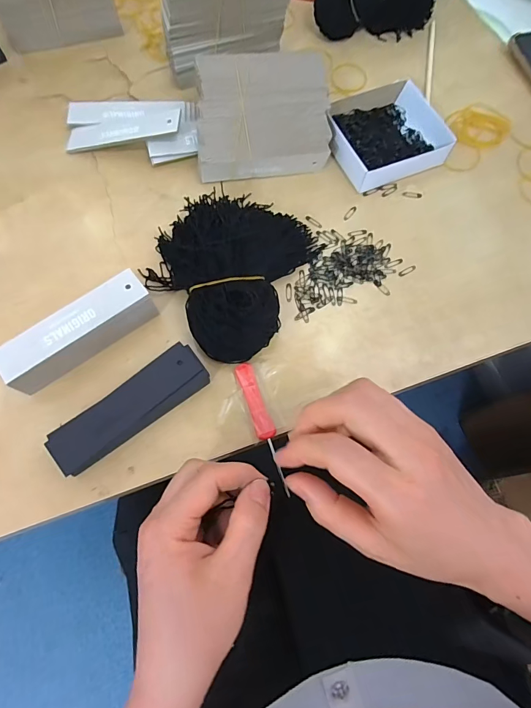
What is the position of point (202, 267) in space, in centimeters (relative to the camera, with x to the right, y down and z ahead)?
(-5.5, -7.3, 32.2)

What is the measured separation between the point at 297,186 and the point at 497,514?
0.338 m

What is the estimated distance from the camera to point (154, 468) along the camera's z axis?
0.289 m

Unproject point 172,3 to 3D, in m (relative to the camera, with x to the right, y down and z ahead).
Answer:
(-0.092, -0.339, 0.371)

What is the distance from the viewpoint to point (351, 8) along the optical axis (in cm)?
46.5

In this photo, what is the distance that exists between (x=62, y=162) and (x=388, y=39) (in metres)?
0.428

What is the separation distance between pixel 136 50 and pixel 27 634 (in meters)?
1.208

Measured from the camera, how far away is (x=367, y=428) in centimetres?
20.1

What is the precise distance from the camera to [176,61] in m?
0.413

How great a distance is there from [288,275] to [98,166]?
0.237 meters

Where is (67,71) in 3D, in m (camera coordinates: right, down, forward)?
(-0.234, -0.331, 0.440)

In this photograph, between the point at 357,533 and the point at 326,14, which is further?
the point at 326,14

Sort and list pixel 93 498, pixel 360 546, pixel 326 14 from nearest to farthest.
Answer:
pixel 360 546 < pixel 93 498 < pixel 326 14

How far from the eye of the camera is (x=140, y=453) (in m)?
0.290

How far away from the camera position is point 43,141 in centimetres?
40.3

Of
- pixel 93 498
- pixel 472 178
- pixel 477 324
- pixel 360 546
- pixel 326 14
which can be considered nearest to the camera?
pixel 360 546

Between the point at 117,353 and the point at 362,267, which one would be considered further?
the point at 362,267

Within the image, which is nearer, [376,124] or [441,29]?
[376,124]

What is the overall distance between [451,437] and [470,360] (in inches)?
32.27

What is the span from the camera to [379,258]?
1.216 ft

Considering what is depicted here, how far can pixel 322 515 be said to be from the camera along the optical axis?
21.5 centimetres

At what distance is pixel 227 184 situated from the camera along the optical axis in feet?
1.281

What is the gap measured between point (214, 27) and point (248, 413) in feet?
1.315
